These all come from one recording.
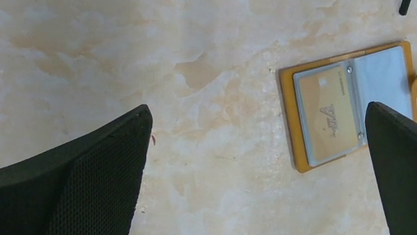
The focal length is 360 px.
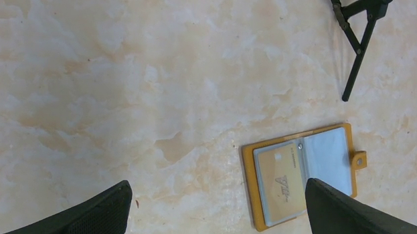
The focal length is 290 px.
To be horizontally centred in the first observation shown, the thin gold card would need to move left.
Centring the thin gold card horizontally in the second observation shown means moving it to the left.
